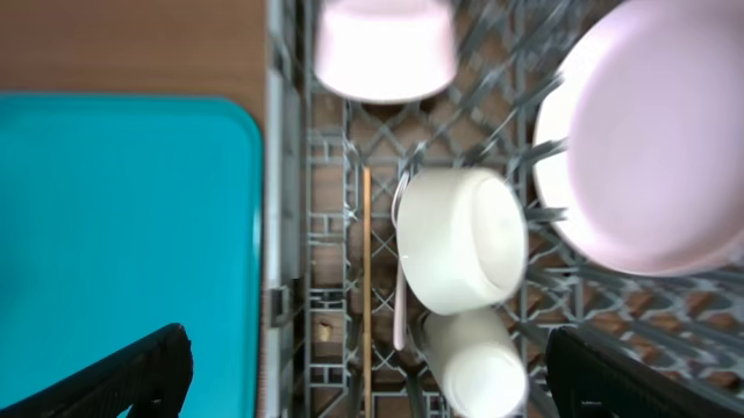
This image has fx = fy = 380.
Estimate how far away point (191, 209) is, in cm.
37.7
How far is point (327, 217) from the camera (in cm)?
35.8
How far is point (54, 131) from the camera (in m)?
0.383
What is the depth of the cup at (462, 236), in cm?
27.1
